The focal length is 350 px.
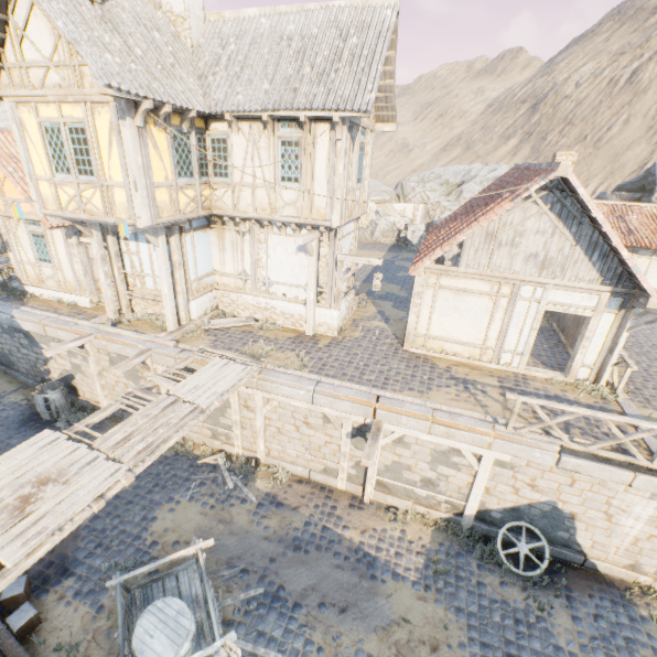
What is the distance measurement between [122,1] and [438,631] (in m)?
17.6

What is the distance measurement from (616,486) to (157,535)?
11.3 meters

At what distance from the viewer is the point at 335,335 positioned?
13.0 m

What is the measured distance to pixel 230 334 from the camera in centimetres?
1271

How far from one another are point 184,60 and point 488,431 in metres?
13.8

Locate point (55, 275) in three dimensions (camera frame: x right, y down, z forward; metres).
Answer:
(-11.23, -2.21, 14.20)

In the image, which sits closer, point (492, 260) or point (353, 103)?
point (353, 103)

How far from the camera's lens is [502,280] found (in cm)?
1052

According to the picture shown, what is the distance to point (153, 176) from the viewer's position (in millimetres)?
9452

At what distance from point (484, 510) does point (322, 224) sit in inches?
371

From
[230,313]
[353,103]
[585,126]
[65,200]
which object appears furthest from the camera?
[585,126]

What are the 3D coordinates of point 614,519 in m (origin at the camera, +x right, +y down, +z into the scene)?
(6.77, 4.53, 8.55)

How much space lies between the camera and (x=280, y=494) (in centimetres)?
1061

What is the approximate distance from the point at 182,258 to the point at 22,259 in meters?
8.15

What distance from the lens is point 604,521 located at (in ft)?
28.4

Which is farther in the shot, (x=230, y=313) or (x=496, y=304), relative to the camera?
(x=230, y=313)

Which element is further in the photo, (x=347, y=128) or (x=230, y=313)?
(x=230, y=313)

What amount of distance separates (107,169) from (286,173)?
191 inches

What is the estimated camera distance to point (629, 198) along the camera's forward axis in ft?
86.3

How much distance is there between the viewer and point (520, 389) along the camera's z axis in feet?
34.7

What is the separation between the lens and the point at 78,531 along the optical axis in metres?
9.15

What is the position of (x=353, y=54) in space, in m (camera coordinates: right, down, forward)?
(0.68, -7.64, 9.84)

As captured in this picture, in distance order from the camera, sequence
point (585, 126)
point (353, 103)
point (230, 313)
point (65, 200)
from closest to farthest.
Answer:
point (353, 103) → point (65, 200) → point (230, 313) → point (585, 126)
